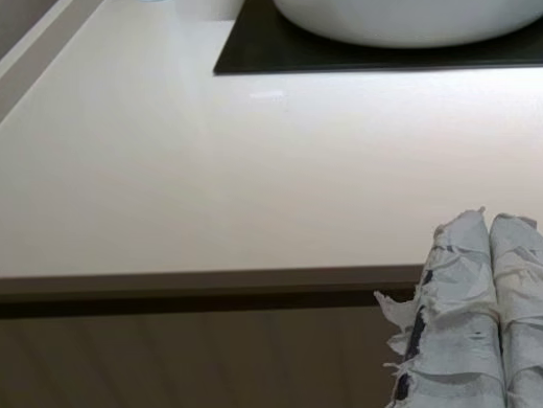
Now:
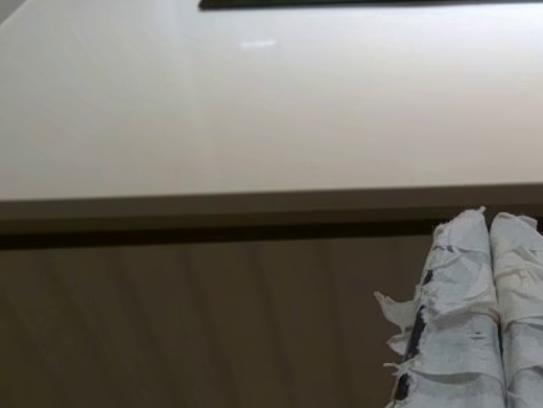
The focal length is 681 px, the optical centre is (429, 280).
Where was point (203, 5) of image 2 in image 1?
[217, 70]
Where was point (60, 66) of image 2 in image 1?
[86, 134]
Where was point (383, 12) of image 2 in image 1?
[387, 77]
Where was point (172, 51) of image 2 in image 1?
[191, 119]
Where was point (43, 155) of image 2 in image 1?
[77, 229]
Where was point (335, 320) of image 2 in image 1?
[344, 377]
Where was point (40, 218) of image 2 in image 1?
[76, 291]
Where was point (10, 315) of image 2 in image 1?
[45, 373]
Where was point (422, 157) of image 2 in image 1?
[425, 233]
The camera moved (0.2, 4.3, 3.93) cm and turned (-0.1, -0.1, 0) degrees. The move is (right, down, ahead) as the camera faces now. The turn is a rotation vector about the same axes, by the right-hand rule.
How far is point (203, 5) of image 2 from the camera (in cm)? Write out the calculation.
Same point in image 1: (217, 70)
Lens distortion: small
Corrected for the turn = (217, 70) rotated by (0.1, 0.1, 0) degrees = (218, 69)
Shift in y = 69 - 5 = 64 px
Pixels from centre = 69 - 280 = -211 px
Depth = (focal length × move down - pixels from centre × move ahead) / shift = (681 × 4.3 - (-211) × 3.93) / 64 = (2928.3 - (-829.23)) / 64 = 3757.53 / 64 = 58.7 cm
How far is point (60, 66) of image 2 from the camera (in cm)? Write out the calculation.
Same point in image 1: (86, 134)
Lens distortion: small
Corrected for the turn = (86, 134) rotated by (0.1, 0.1, 0) degrees = (87, 133)
Shift in y = 133 - 66 = 67 px
Pixels from centre = 133 - 280 = -147 px
Depth = (focal length × move down - pixels from centre × move ahead) / shift = (681 × 4.3 - (-147) × 3.93) / 67 = (2928.3 - (-577.71)) / 67 = 3506.01 / 67 = 52.3 cm
